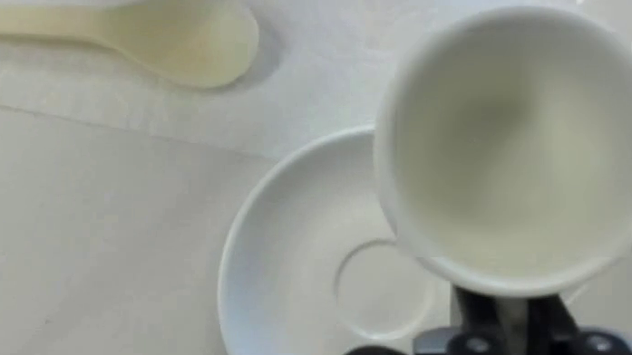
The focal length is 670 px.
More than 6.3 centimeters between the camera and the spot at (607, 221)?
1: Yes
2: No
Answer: 1
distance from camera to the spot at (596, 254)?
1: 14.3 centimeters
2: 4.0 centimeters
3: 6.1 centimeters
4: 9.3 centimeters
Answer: 1
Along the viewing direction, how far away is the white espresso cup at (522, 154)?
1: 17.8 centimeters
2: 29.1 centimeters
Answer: 1
